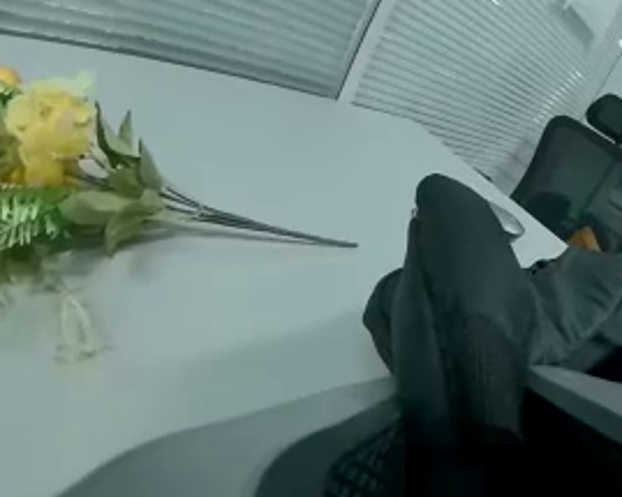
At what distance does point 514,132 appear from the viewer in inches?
38.58

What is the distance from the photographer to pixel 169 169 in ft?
1.100

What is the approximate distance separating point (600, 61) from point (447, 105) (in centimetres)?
76.8

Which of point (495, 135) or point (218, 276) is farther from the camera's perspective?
point (495, 135)

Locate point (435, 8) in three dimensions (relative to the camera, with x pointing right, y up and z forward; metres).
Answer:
(0.226, 0.521, 0.617)

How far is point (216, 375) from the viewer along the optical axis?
20.3cm

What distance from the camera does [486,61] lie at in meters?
0.749

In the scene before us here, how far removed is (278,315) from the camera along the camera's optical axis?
247mm

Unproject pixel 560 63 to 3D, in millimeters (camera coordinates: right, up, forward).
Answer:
(760, 613, 824)

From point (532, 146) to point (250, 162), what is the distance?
3.722ft

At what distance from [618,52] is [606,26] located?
0.215 metres

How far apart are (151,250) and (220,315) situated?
7.0 centimetres

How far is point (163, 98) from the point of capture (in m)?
0.441

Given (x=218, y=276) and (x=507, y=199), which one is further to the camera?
(x=507, y=199)

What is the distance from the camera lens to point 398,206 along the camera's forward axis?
409 mm

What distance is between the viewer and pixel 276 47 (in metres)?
0.607

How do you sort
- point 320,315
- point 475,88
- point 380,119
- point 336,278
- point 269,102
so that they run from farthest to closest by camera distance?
point 475,88 → point 380,119 → point 269,102 → point 336,278 → point 320,315
